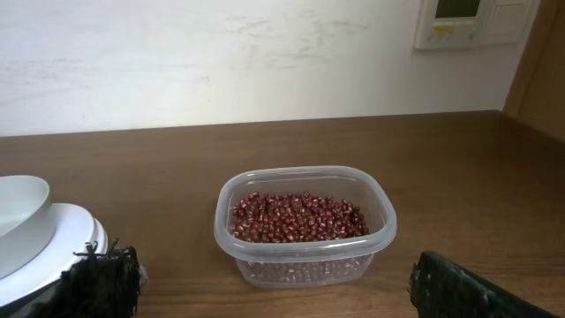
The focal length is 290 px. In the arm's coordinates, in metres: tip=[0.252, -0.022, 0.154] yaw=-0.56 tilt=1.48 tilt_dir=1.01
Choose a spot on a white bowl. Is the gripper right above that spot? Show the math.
White bowl: pixel (28, 222)
Going straight down, the gripper lands: below the picture
Gap right in the picture: about -0.219 m
Gap up in the picture: about 0.119 m
Picture right, in the arm's axes = (cos(yaw), sin(yaw)) = (cos(-0.56), sin(-0.56)) = (0.847, -0.531)
Picture up, in the arm's axes = (-sin(yaw), cos(yaw)) = (0.531, 0.847)
Move = gap right * picture right + gap up * picture up = -0.219 * (0.847, -0.531) + 0.119 * (0.531, 0.847) = (-0.122, 0.217) m
Target = tip + move = (0.252, -0.022) + (-0.122, 0.217) = (0.130, 0.195) m
Distance to move = sqrt((-0.122)^2 + 0.217^2) = 0.249 m
Lined up (within 0.02 m)? 0.249 >= 0.02, so no
